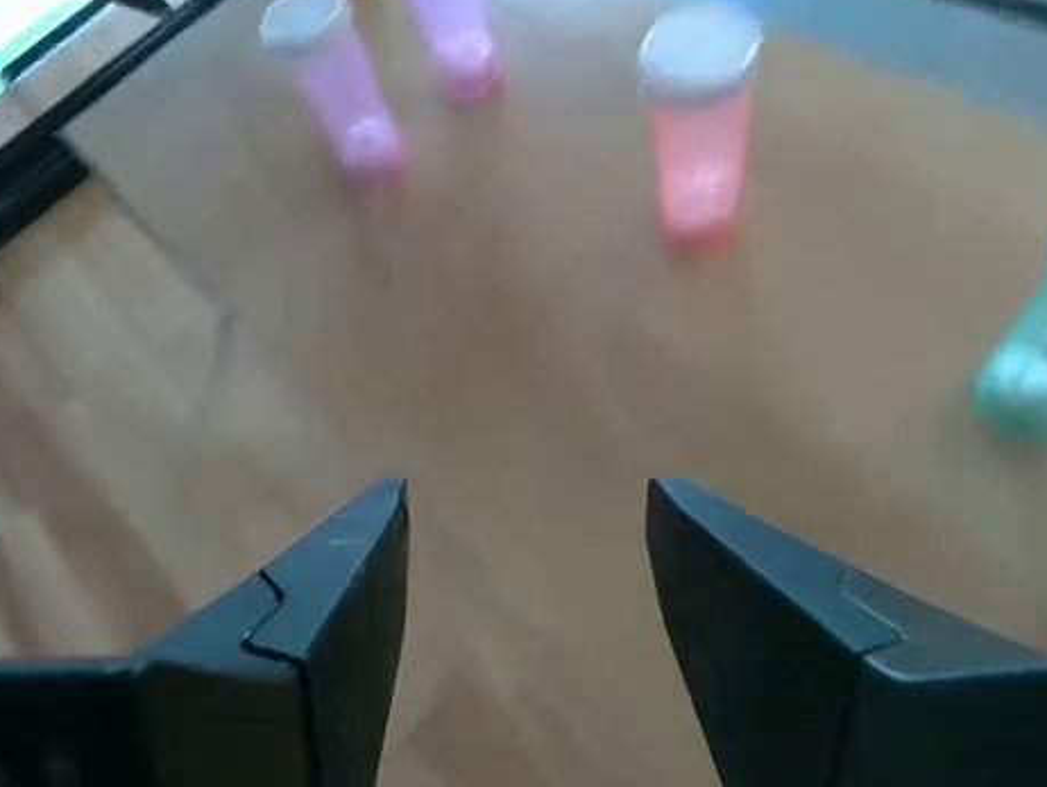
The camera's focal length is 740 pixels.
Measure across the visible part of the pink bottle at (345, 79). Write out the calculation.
Real size ≈ 2.4 cm
Opposite edges: (303, 97), (373, 68)
Apparent size = √((373 − 303)² + (97 − 68)²) = 76 px
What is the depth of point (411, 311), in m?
0.231
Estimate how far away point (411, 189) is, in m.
0.255
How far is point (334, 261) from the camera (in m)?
0.249
